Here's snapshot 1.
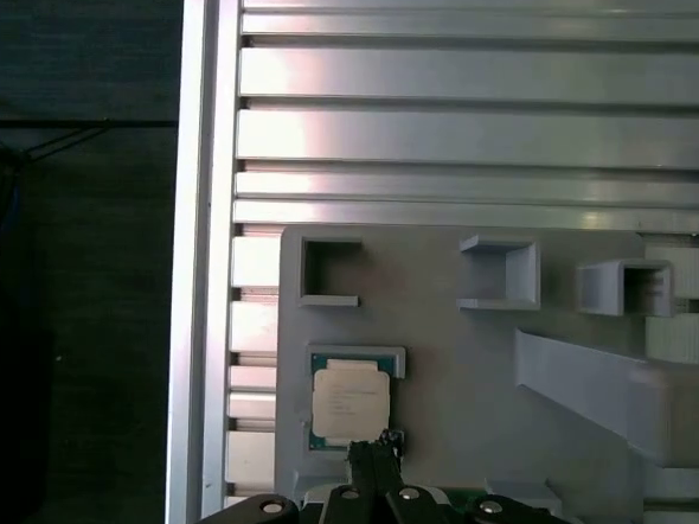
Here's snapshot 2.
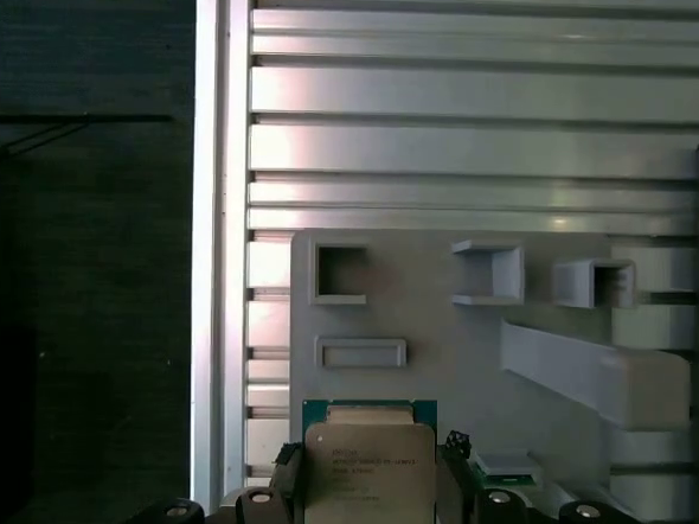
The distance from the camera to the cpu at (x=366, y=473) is one hundred fifty-two millimetres.
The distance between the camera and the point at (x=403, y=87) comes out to three hundred twenty-five millimetres.
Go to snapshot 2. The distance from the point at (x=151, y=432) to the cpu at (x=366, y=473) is one thousand one hundred forty-one millimetres.
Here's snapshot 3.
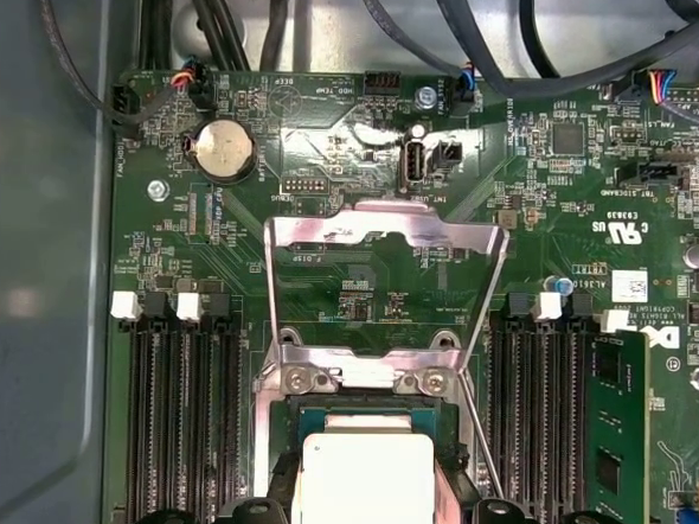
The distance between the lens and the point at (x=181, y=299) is one hundred forty-six millimetres.
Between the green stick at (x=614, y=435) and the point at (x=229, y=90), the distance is one hundred seventy-three millimetres.
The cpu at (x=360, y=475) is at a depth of one hundred forty-nine millimetres.
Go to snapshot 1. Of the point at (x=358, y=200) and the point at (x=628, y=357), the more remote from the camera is the point at (x=358, y=200).
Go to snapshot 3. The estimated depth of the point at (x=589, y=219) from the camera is one hundred seventy-one millimetres.
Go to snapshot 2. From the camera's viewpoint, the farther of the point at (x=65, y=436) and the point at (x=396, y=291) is the point at (x=65, y=436).
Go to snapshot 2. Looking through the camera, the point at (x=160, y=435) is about one thousand one hundred twenty-two millimetres away.
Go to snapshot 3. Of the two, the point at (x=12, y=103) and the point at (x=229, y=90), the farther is the point at (x=229, y=90).
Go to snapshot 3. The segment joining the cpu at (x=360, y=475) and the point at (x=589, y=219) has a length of one hundred twenty millimetres.
